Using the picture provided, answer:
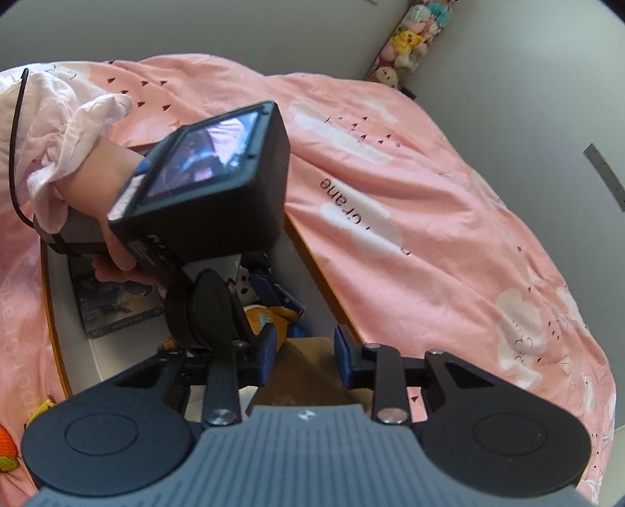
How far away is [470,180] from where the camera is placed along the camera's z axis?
0.683 metres

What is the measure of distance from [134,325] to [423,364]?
26.2 centimetres

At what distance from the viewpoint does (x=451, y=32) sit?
126.1 centimetres

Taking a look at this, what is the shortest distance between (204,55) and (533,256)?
976 millimetres

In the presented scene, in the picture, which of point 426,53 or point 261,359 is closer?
point 261,359

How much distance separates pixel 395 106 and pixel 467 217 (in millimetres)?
542

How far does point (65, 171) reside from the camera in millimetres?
115

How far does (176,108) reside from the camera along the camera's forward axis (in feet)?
1.261

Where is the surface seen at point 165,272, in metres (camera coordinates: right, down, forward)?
(-0.066, 0.004, 0.124)

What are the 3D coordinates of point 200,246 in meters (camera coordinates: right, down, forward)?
(-0.044, -0.007, 0.114)

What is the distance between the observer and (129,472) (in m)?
0.035

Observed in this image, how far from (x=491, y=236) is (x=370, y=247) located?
218 mm

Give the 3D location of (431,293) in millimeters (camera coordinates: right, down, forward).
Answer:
(160, 40, 361)

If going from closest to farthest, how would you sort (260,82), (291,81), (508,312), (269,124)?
(269,124) → (508,312) → (260,82) → (291,81)

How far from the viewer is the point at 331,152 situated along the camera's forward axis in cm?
42.9

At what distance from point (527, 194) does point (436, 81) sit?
91.6cm

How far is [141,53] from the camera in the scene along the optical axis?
88.4 centimetres

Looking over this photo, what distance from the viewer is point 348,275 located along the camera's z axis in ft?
1.199

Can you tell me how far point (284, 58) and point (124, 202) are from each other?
1654 mm

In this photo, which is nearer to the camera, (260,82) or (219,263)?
(219,263)

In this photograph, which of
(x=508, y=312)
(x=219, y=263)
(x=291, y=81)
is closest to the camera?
(x=219, y=263)

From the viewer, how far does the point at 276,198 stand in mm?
113

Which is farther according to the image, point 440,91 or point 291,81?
point 440,91
